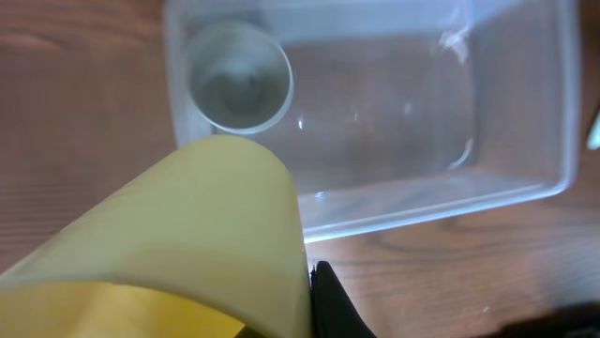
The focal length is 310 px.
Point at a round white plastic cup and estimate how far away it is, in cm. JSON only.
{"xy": [240, 83], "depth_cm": 25.9}
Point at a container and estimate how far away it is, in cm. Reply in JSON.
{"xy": [424, 134], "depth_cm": 34.0}
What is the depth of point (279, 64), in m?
0.225
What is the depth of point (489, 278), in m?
0.380
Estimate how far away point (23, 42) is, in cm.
26.6
